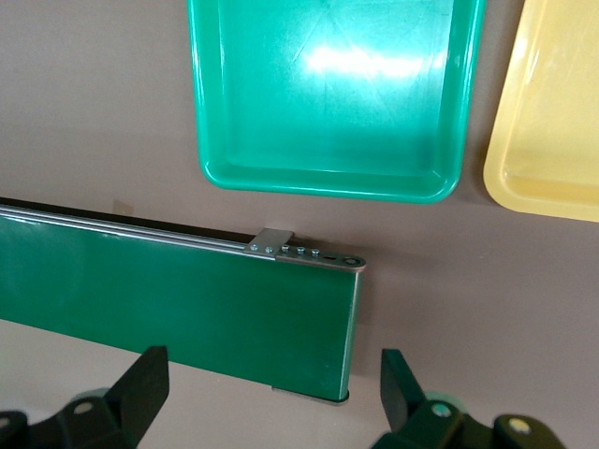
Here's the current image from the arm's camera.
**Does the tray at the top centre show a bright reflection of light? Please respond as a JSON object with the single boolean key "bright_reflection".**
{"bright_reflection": true}

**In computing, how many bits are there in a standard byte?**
Eight bits

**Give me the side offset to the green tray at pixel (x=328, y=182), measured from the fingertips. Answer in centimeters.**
Right: 3.8 cm

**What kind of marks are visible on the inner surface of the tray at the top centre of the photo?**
Faint scratches

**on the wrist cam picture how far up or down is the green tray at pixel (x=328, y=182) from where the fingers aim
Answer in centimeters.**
Up: 7.9 cm

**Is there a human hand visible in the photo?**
No, there is no human hand visible in the photo.

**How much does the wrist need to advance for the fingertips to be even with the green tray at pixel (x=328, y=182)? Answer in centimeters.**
19.9 cm

